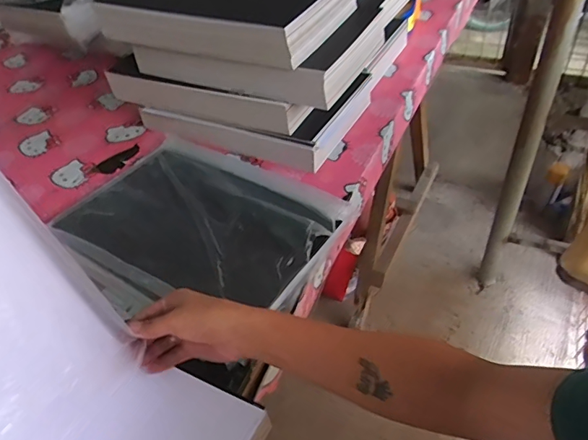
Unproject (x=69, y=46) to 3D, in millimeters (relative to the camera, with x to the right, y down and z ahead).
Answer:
(-609, -472, 1296)

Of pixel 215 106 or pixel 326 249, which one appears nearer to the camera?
pixel 326 249

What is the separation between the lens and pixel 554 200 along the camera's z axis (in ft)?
7.118

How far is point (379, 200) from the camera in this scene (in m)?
1.434

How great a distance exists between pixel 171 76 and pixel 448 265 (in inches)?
54.74

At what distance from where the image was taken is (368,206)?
1461 mm

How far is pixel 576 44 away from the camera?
1.904 meters

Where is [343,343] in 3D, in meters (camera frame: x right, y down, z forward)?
(0.047, 0.118, 0.455)

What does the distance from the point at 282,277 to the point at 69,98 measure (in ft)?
2.538

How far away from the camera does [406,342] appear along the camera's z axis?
45.5 cm

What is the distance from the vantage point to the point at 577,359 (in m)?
1.546

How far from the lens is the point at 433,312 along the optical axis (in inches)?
67.87

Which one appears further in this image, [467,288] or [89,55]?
[467,288]

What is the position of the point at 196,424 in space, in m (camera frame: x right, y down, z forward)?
(-0.094, 0.199, 0.464)

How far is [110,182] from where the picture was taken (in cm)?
81.9

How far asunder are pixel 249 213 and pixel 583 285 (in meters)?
1.413

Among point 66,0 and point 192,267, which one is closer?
point 192,267

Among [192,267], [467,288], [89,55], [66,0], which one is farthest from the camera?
[467,288]

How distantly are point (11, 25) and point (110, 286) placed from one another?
99.6cm

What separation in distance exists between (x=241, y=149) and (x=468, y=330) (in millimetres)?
1188

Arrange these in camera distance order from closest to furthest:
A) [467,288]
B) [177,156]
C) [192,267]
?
[192,267]
[177,156]
[467,288]

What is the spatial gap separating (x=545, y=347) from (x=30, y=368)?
5.493ft

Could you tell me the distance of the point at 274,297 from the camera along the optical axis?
23.78 inches
